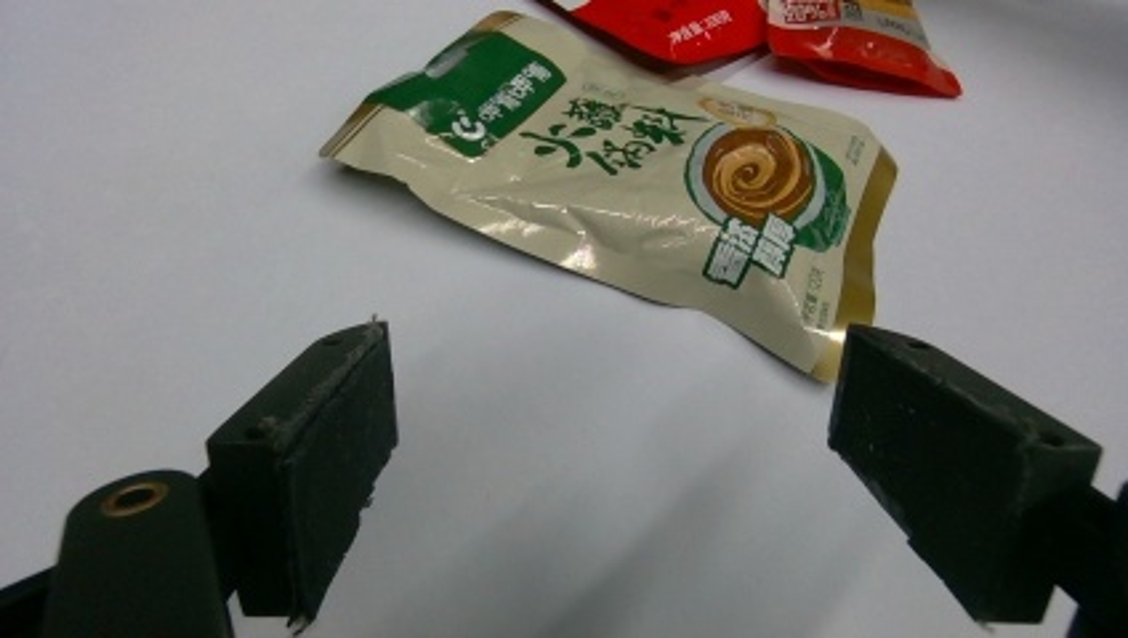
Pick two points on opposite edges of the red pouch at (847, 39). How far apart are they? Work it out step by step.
Real size ≈ 7.2 cm
Edge pixels: (769, 31), (930, 49)
Size in the image = √((930 - 769)² + (49 - 31)²) = 162 px
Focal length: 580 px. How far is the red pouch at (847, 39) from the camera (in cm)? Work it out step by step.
Depth = focal length × real size / size in the image = 580 × 7.2 / 162 = 25.8 cm
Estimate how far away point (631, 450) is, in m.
0.147
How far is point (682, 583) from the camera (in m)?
0.129
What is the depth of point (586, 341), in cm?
16.4
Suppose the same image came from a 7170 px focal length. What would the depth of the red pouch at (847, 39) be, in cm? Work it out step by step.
Depth = focal length × real size / size in the image = 7170 × 7.2 / 162 = 318.7 cm
